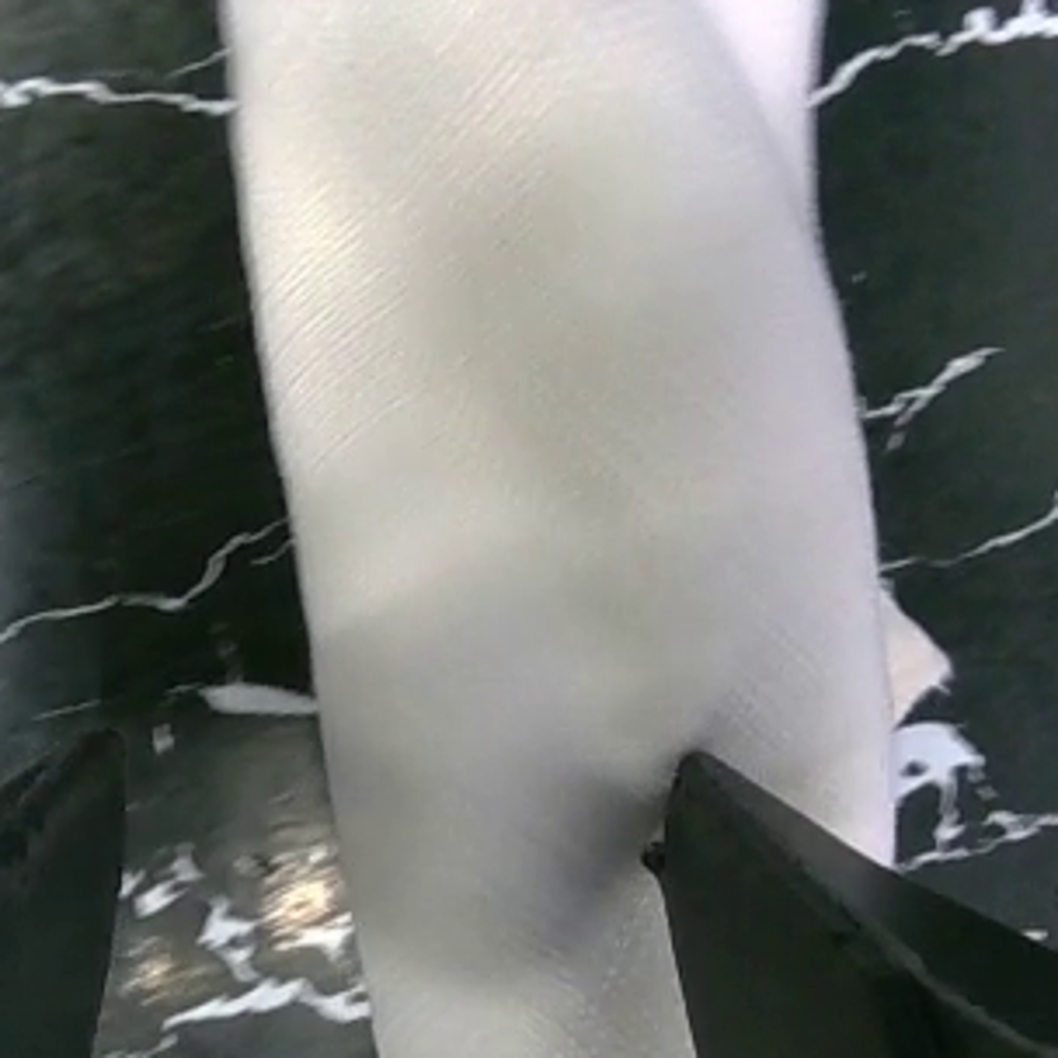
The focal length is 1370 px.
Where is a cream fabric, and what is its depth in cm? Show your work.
Position in the image: (555, 335)
Edge pixels: (309, 605), (870, 550)
Size in pixels = sqrt((870 - 309)^2 + (605 - 550)^2) = 564 px
Actual size: about 6.2 cm
Distance = focal length * actual size / size in pixels = 1370 * 6.2 / 564 = 15.1 cm
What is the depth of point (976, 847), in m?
0.181
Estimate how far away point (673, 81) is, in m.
0.136
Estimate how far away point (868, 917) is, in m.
0.095
